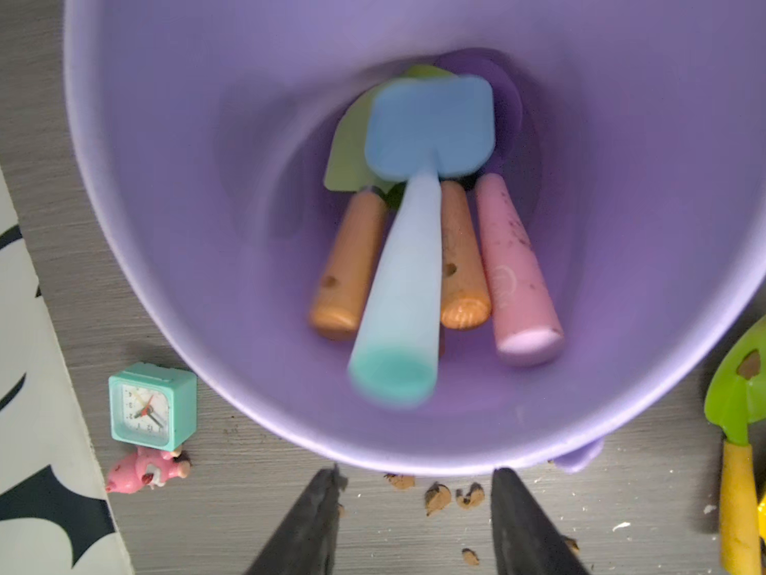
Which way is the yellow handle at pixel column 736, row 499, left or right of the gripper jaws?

Measured against the claw, the yellow handle at pixel column 736, row 499 lies right.

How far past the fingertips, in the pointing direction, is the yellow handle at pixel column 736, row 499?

Along the gripper's pointing direction, the yellow handle at pixel column 736, row 499 lies ahead of the fingertips by 11.4 centimetres.

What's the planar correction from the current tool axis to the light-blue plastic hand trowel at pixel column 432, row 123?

Aligning the claw with the light-blue plastic hand trowel at pixel column 432, row 123 in the gripper's frame takes 1.1 centimetres to the right and 8.3 centimetres up.

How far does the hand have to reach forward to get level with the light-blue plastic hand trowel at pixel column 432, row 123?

The remaining forward travel before the fingers are even with the light-blue plastic hand trowel at pixel column 432, row 123 is 11.6 centimetres.

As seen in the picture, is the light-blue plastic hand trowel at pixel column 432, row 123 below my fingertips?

No.

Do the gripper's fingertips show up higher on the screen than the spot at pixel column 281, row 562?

Yes.

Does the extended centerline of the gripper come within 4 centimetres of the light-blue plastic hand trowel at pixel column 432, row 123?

no

